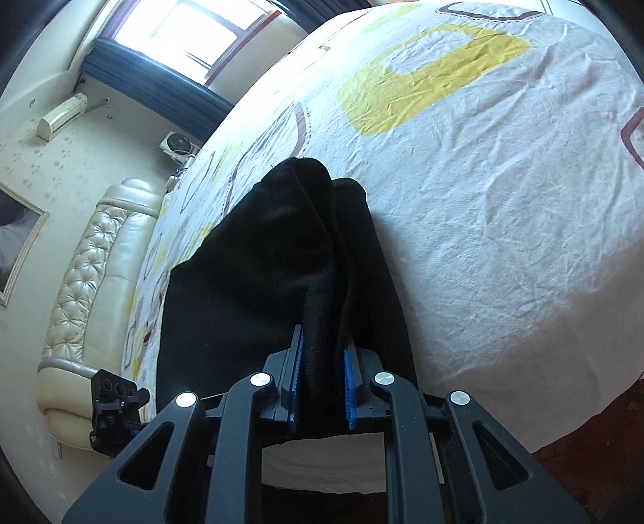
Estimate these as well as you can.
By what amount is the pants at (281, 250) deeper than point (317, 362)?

47 millimetres

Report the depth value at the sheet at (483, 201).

125 millimetres

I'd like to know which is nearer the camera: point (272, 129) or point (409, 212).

point (409, 212)

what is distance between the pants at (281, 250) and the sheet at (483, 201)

125 millimetres

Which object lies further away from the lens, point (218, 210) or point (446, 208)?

point (218, 210)

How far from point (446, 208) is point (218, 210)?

422 millimetres

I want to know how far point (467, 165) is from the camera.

139 millimetres

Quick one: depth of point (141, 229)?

1384 millimetres

